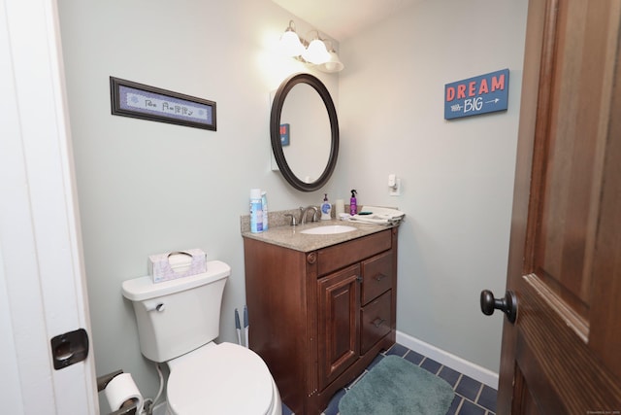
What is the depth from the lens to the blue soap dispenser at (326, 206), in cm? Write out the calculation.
Edge pixels: (326, 193), (326, 220)
Actual size across the line of sight ≈ 21.3 cm
Size in pixels = 220 - 193 = 27 px
Focal length ≈ 240 px
Distance from the camera = focal length × actual size / size in pixels = 240 × 21.3 / 27 = 189.3 cm
